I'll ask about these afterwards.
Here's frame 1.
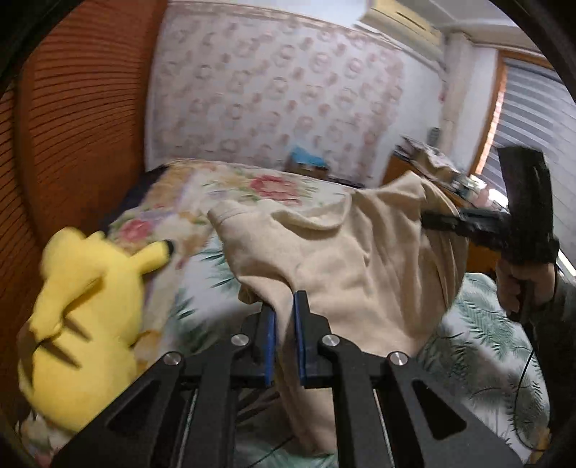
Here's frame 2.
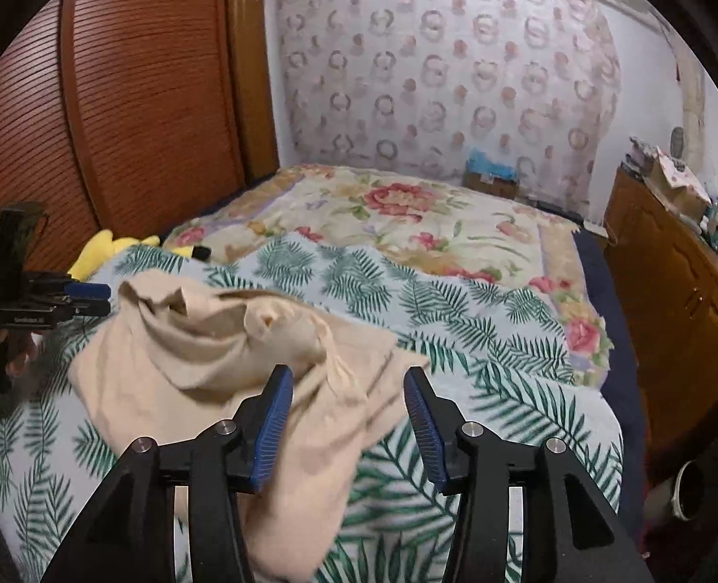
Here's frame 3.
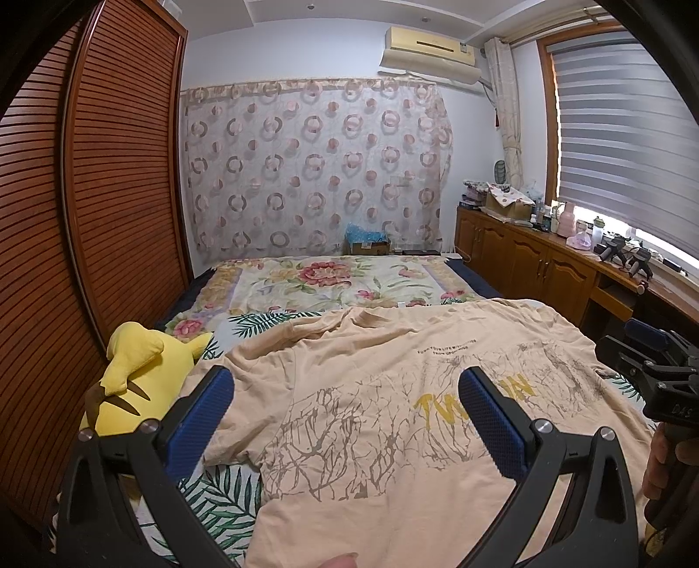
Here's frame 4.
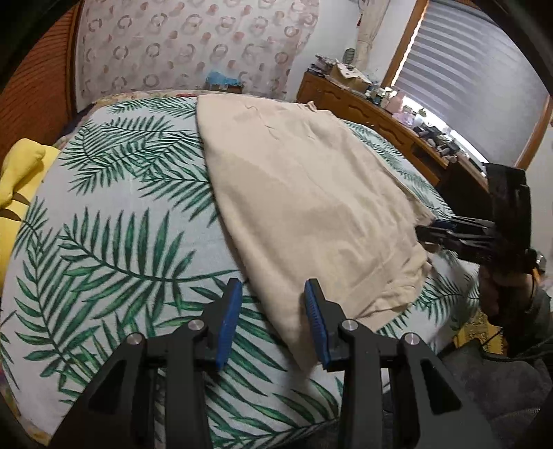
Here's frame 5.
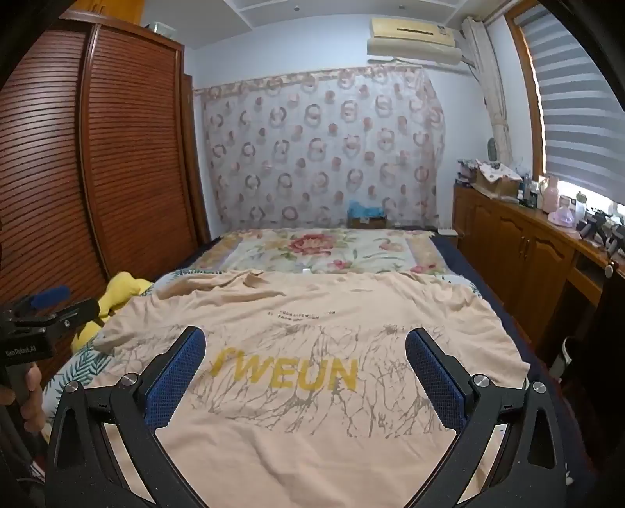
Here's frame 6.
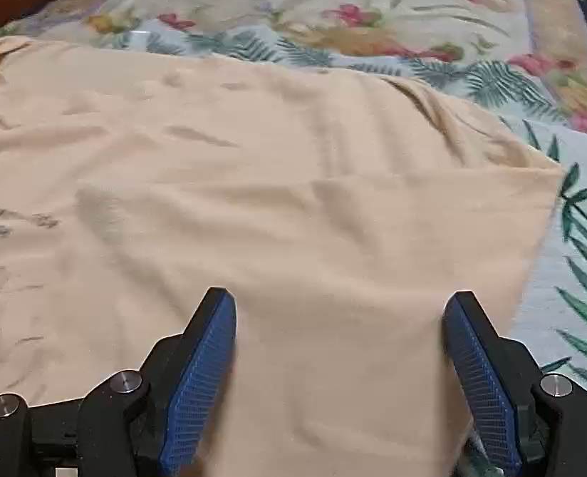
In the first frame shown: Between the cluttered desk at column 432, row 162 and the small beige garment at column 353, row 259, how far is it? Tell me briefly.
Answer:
Around 179.9cm.
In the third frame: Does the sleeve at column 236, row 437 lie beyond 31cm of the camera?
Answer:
No.
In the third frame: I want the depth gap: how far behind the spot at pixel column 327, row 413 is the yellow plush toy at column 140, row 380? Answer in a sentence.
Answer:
My estimate is 13.3cm.
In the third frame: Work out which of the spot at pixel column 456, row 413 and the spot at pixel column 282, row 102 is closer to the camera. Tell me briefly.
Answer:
Looks like the spot at pixel column 456, row 413.
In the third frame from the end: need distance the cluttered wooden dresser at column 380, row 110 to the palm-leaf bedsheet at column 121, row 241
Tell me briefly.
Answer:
Somewhere around 172.2cm.
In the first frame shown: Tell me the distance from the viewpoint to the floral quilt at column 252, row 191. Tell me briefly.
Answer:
104.1cm.
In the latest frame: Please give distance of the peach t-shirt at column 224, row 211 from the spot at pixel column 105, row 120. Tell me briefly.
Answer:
Approximately 9.2cm.
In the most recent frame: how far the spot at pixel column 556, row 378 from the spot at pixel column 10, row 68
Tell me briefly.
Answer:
Looks like 32.9cm.
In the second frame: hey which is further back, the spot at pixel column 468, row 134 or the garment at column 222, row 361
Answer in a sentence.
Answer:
That would be the spot at pixel column 468, row 134.
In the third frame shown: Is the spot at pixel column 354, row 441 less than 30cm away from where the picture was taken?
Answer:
Yes.
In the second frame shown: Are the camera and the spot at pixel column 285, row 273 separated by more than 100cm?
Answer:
No.
